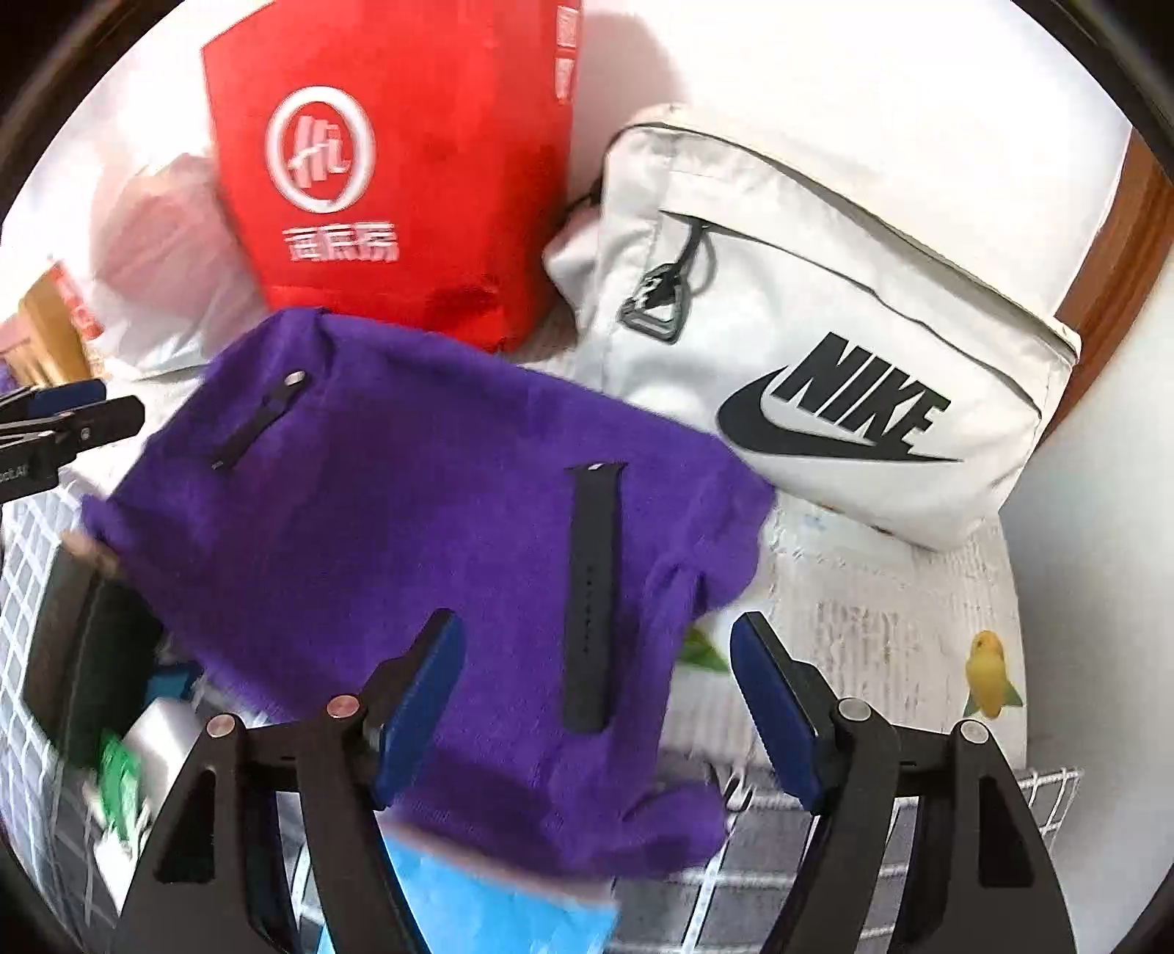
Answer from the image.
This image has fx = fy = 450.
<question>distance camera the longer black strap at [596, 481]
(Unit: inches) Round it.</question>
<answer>Its depth is about 9 inches.</answer>
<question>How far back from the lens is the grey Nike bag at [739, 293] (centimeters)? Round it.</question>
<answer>19 centimeters from the camera.</answer>
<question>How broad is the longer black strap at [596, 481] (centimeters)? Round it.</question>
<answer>2 centimeters or so.</answer>
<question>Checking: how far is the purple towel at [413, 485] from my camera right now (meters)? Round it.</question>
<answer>0.23 meters from the camera.</answer>
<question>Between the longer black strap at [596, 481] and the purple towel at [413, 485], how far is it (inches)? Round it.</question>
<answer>I'd say 4 inches.</answer>
